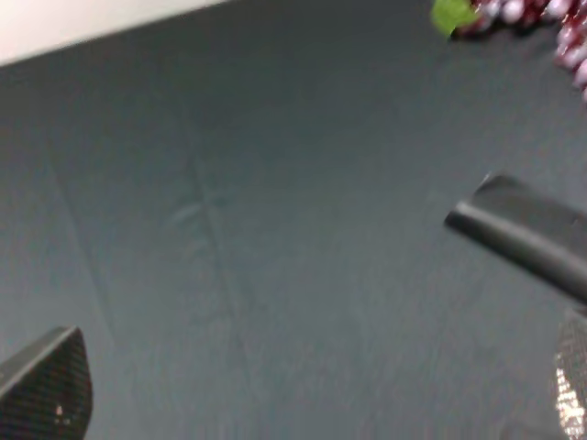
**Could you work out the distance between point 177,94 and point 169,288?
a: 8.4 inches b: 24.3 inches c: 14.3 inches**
a

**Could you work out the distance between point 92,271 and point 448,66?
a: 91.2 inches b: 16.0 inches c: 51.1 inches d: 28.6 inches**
b

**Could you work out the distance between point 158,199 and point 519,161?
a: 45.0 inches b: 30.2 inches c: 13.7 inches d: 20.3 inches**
c

